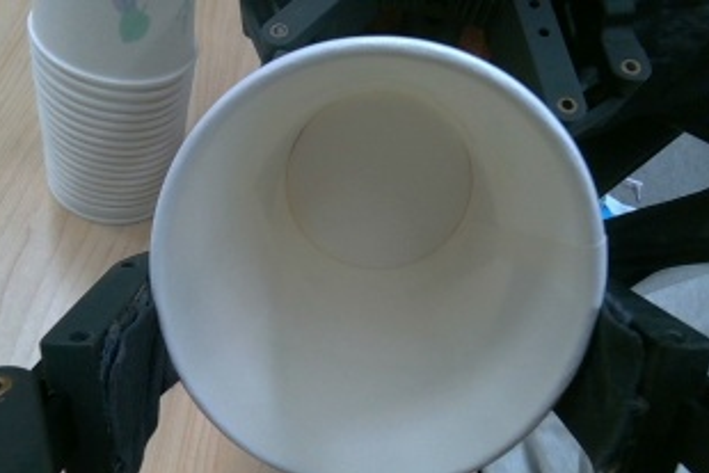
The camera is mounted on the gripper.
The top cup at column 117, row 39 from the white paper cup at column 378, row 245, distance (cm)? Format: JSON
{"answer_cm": 13.7}
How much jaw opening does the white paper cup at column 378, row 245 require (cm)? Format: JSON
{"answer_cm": 7.1}
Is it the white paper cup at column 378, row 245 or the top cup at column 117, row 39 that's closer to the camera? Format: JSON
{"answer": "white paper cup"}
